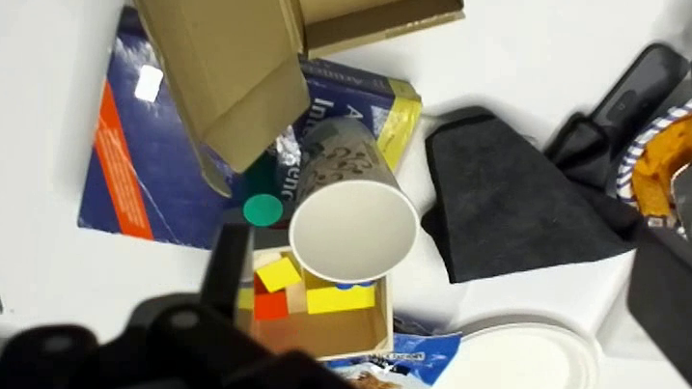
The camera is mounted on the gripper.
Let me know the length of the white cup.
11.3 cm
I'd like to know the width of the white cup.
7.9 cm
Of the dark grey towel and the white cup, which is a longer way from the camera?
the dark grey towel
